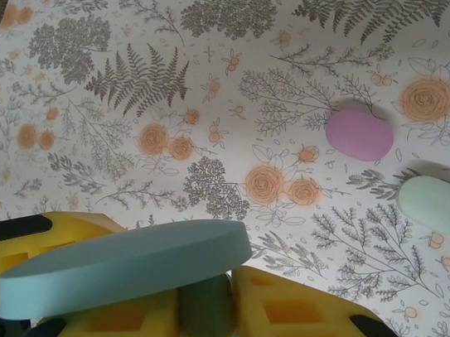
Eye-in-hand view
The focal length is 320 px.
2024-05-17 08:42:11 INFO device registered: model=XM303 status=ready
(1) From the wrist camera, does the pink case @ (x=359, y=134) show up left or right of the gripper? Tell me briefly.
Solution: Right, that's it.
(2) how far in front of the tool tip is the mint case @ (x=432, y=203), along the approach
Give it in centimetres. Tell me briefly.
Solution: The mint case @ (x=432, y=203): 15.7 cm.
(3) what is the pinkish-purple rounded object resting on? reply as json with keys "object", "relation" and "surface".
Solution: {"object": "pinkish-purple rounded object", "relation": "on", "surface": "patterned cloth or paper"}
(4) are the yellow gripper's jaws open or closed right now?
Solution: partly open, around something
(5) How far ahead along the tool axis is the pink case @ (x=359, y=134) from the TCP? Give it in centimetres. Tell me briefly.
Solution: About 20.7 cm along the axis.
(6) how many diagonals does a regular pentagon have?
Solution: five
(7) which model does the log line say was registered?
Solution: XM303
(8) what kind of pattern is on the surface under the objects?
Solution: flowers, ferns and leafy sprigs
